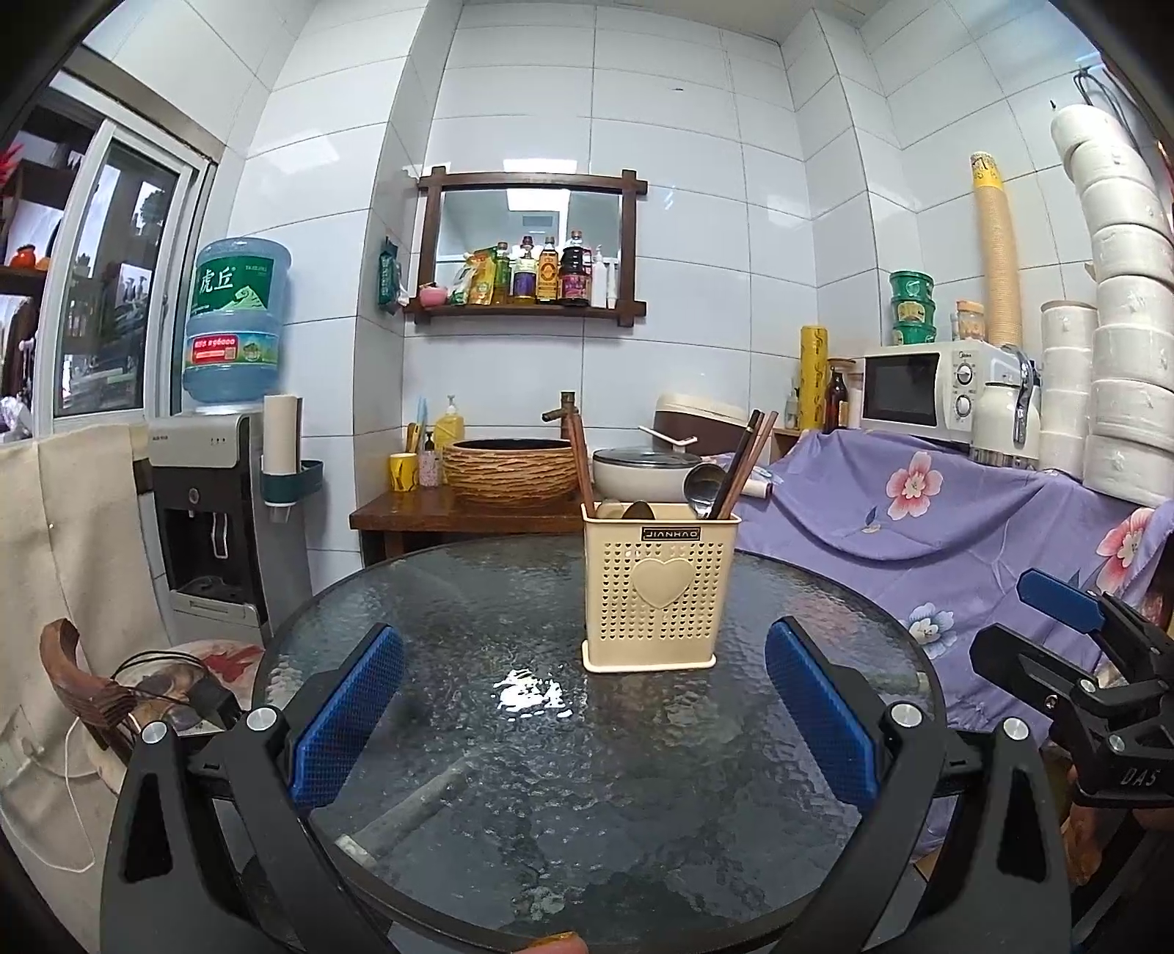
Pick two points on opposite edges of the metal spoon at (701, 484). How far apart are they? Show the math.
Actual span ~ 4.9 cm
Opposite edges: (692, 507), (711, 463)
Span in the image = sqrt((711 - 692)**2 + (507 - 463)**2) = 48 px
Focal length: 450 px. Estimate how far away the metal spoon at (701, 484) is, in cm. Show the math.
Depth = focal length * actual span / span in the image = 450 * 4.9 / 48 = 45.9 cm
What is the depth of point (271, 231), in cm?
85.5
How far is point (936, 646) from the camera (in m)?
0.599
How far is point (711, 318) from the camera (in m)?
1.442
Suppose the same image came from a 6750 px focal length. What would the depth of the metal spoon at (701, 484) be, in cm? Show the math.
Depth = focal length * actual span / span in the image = 6750 * 4.9 / 48 = 689.1 cm
